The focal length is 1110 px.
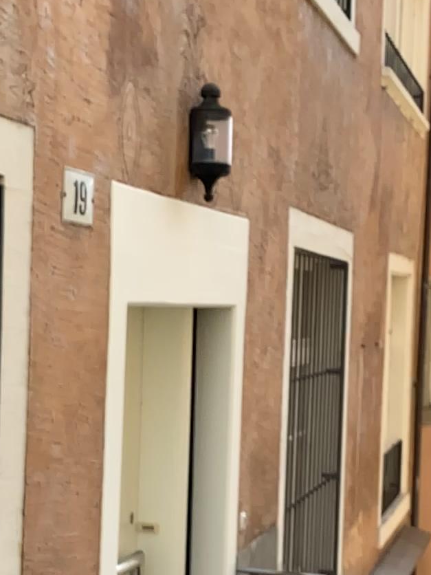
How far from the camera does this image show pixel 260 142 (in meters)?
4.90

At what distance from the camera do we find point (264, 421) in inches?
196

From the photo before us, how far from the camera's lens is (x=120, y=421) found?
4.22m

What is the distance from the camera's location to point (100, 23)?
339cm

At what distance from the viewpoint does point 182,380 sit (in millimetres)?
4668

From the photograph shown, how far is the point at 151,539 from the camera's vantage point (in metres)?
4.58

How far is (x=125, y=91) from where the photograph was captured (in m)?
3.58

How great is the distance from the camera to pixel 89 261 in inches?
132
